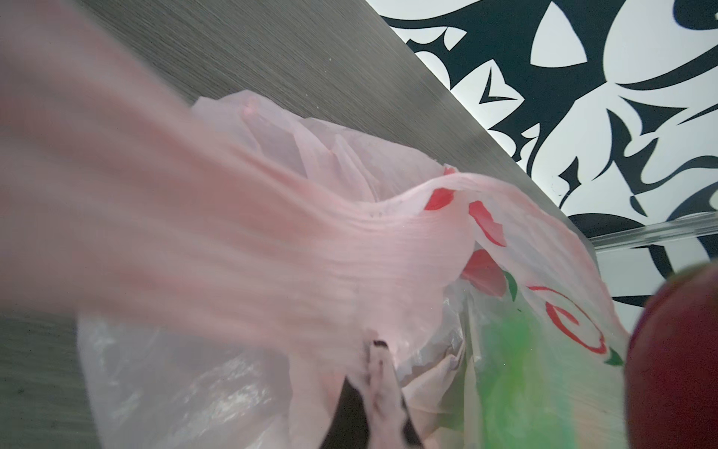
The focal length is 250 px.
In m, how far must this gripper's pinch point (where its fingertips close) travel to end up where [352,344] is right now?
0.126

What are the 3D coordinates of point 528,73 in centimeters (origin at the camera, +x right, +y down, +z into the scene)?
(29.4, -24.1, 44.7)

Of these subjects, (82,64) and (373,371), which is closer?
(373,371)

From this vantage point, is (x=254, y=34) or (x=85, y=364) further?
(x=254, y=34)

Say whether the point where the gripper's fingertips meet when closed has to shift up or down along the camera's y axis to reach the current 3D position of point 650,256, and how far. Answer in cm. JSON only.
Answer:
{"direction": "down", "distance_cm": 4.5}

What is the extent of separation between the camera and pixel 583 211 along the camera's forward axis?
0.678 m

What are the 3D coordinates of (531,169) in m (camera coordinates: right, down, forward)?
(0.402, -0.108, 0.604)

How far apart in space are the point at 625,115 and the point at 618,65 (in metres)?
0.107

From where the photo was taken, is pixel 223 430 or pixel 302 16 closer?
pixel 223 430

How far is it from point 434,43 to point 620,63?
1.000 feet

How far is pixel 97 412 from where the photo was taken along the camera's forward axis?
12.9 centimetres

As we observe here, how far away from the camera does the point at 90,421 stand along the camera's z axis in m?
0.126

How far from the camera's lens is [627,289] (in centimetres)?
65.4

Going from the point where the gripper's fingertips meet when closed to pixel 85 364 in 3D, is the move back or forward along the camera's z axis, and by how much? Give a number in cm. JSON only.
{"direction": "forward", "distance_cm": 3.6}

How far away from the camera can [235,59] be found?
0.728 feet

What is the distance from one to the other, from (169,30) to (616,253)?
102.6cm

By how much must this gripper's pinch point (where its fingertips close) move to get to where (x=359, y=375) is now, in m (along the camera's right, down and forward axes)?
(-0.002, -0.001, -0.012)

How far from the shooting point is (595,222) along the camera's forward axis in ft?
2.297

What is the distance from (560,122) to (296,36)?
526mm

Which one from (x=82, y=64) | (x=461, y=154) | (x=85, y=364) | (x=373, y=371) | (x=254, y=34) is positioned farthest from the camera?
(x=461, y=154)

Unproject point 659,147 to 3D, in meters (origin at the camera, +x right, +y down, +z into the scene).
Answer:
(0.600, -0.132, 0.506)

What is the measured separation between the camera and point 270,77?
23.7 centimetres

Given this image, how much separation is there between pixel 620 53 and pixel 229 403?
25.82 inches

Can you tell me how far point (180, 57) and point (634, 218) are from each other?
986 millimetres

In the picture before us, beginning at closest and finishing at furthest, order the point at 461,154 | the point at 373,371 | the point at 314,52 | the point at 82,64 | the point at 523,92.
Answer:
the point at 373,371 → the point at 82,64 → the point at 314,52 → the point at 461,154 → the point at 523,92

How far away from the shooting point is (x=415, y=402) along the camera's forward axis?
0.224 metres

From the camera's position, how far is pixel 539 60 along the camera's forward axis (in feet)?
1.409
